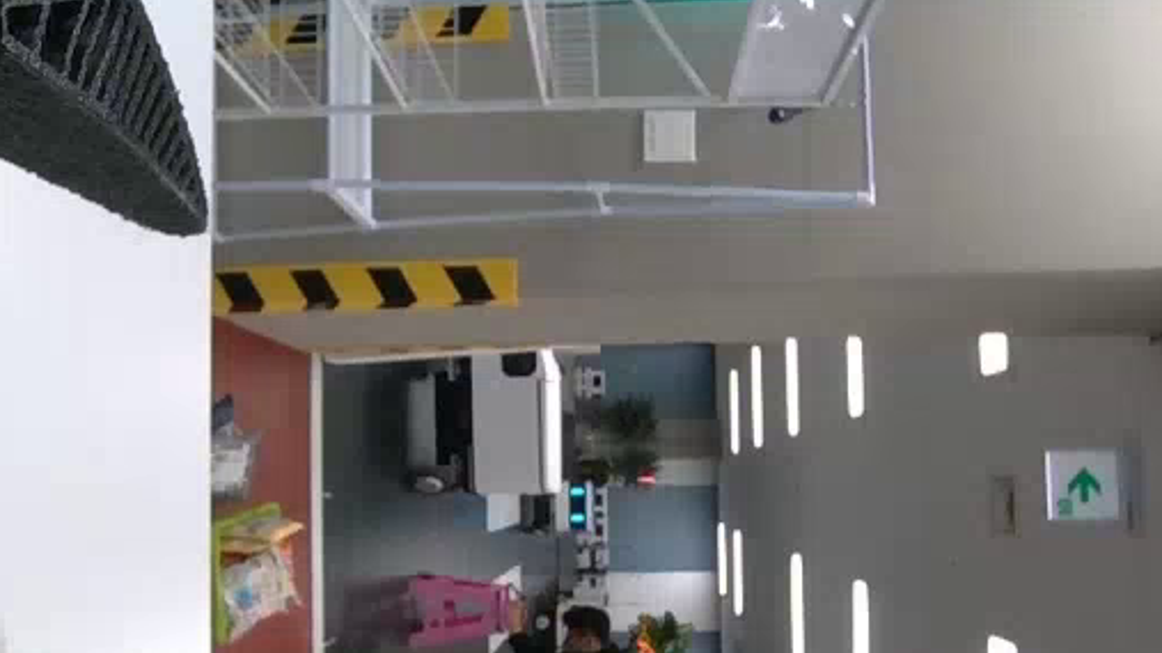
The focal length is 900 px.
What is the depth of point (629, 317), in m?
2.414
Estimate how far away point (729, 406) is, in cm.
871.8
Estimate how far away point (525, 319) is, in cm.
241.0
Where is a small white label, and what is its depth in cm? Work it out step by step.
Position in the image: (1085, 477)
Endpoints: (1046, 485), (1121, 485)
Apparent size = 1121 − 1046 = 75 px
Actual size ≈ 23.6 cm
Depth = focal length × actual size ÷ apparent size = 900 × 23.6 ÷ 75 = 283.2 cm
